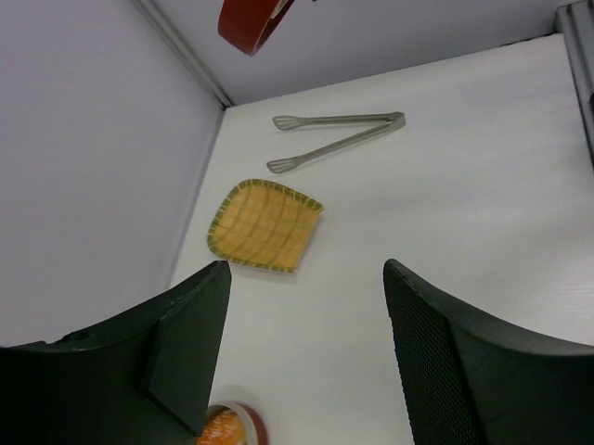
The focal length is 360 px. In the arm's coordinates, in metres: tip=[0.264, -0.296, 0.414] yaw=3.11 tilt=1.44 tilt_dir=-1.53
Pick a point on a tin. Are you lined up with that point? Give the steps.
Tin: at (243, 422)
Where the gripper would land, going straight down: (455, 386)
Error right in the picture ≈ -0.265 m
Error up in the picture ≈ -0.037 m
Picture right, in the arm's axes = (cos(yaw), sin(yaw)) = (cos(3.11), sin(3.11)) = (-1.000, 0.032)
Picture up, in the arm's axes = (-sin(yaw), cos(yaw)) = (-0.032, -1.000)
Move = error right * picture right + error up * picture up = -0.265 * (-1.000, 0.032) + (-0.037) * (-0.032, -1.000) = (0.266, 0.029) m
Goal = tip + move = (0.264, -0.296) + (0.266, 0.029) = (0.530, -0.267) m
Distance to move = sqrt(0.266^2 + 0.029^2) = 0.268 m
Lined up (within 0.02 m)? 0.268 >= 0.02, so no
